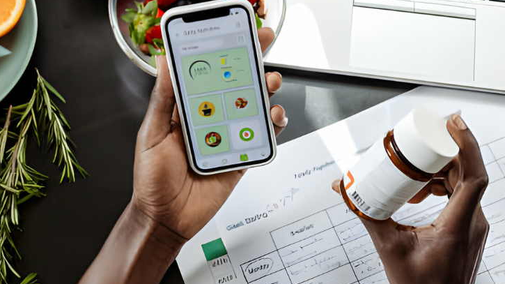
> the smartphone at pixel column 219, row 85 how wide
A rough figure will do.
approx. 69 millimetres
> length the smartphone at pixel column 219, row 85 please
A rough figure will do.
approx. 130 millimetres
